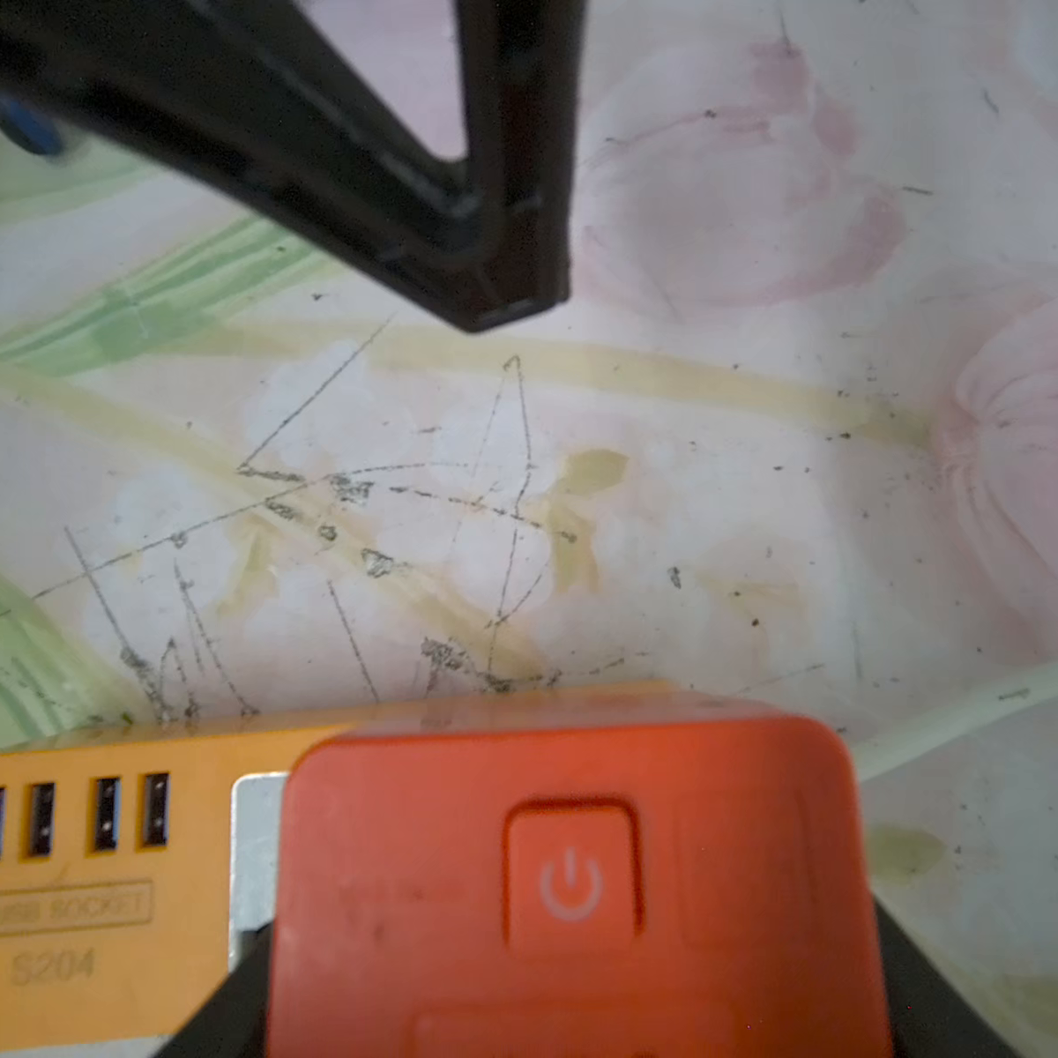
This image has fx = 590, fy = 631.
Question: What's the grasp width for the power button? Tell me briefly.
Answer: The width of the power button is 12mm.

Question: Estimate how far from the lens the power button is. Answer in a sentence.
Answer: The distance between the lens and the power button is 54mm.

